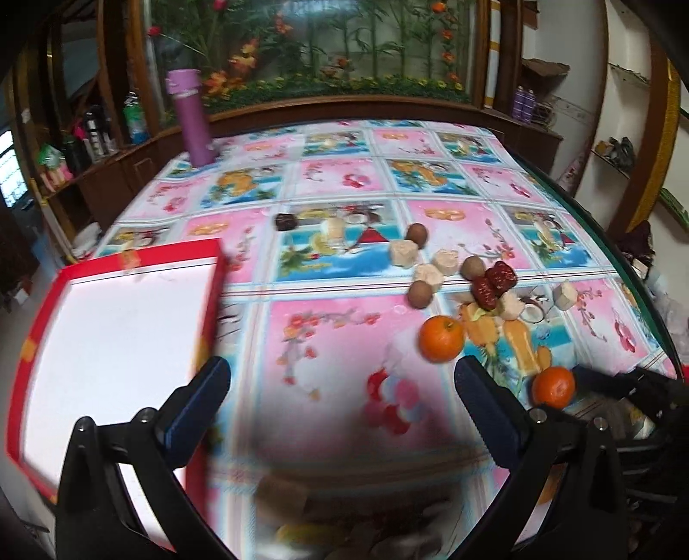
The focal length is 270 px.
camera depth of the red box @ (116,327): 18.3 centimetres
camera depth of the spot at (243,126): 106.3 centimetres
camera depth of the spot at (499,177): 38.6 centimetres
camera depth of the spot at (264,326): 19.7 centimetres
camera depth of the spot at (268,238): 27.1 centimetres
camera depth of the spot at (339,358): 17.8 centimetres
